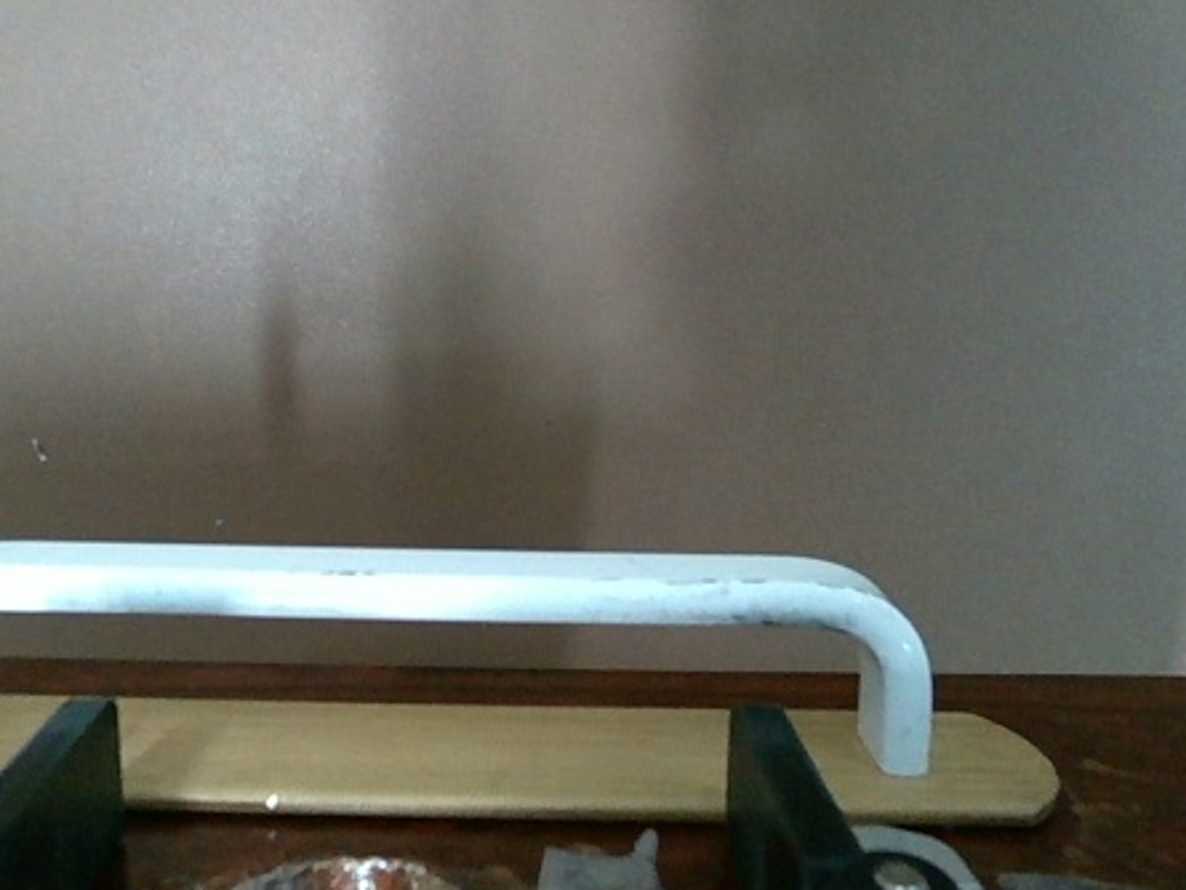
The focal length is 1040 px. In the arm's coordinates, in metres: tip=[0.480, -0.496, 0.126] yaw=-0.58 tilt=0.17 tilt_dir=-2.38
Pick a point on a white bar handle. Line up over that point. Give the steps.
White bar handle: at (390, 590)
Spot straight below the gripper: (428, 732)
Offset right in the image ≈ -0.004 m
Offset up in the image ≈ 0.027 m
Image right, in the arm's axes = (cos(yaw), sin(yaw)) = (cos(-0.58), sin(-0.58)) = (0.836, -0.548)
Image up, in the arm's axes = (-sin(yaw), cos(yaw)) = (0.548, 0.836)
Move = offset right × image right + offset up × image up = -0.004 × (0.836, -0.548) + 0.027 × (0.548, 0.836) = (0.011, 0.025) m
Goal = tip + move = (0.480, -0.496) + (0.011, 0.025) = (0.491, -0.471) m
Length of the move = √(0.011² + 0.025²) = 0.027 m
Already lined up (within 0.02 m)? 0.027 ≥ 0.02, so no
